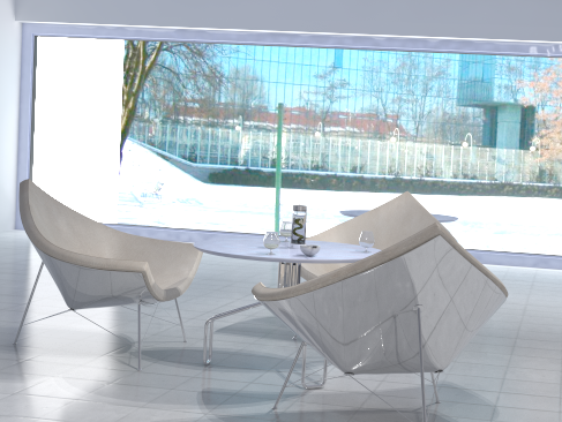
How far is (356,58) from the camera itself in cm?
1099

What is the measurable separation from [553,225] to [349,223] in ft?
18.0

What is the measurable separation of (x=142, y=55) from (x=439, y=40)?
3.90 metres

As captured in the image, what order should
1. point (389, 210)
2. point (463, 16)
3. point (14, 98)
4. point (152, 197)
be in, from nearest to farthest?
point (389, 210)
point (463, 16)
point (14, 98)
point (152, 197)

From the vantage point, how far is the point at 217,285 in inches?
277

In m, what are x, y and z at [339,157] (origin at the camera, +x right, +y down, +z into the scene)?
(0.64, -0.58, 11.09)

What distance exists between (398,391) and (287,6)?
5.81m

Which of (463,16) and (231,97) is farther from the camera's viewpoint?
(231,97)

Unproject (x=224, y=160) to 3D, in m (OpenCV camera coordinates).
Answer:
(-0.61, -0.56, 11.45)

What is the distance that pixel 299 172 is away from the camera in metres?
11.2

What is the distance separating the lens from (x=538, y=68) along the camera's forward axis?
1045 cm

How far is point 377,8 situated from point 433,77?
186 centimetres

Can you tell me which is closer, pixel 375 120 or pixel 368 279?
pixel 368 279

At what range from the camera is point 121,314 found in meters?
5.75

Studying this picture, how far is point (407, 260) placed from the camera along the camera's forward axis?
10.6 feet

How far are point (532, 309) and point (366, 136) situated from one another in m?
4.78

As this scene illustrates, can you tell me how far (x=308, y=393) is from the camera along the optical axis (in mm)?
4072

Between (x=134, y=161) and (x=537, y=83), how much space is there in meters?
4.55

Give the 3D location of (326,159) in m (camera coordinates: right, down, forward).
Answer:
(0.49, -0.56, 11.13)

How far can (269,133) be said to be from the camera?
11295 mm

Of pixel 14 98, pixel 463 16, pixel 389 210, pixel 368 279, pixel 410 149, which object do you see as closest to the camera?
pixel 368 279

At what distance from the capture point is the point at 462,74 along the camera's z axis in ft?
35.0

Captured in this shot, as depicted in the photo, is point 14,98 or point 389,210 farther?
point 14,98
